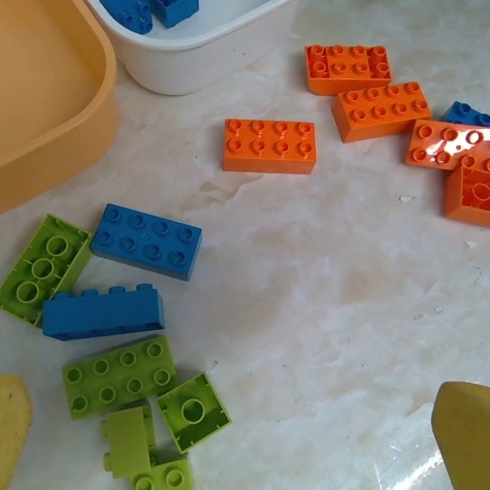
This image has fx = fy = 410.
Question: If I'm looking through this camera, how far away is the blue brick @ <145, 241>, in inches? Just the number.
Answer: 10

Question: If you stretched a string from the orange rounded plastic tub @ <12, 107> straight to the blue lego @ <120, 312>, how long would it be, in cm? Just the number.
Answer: 19

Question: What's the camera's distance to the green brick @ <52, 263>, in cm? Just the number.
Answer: 24

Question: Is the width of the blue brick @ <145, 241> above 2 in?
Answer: Nope

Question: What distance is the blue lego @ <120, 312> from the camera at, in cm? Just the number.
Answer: 23

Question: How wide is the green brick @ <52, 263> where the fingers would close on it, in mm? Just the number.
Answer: 36

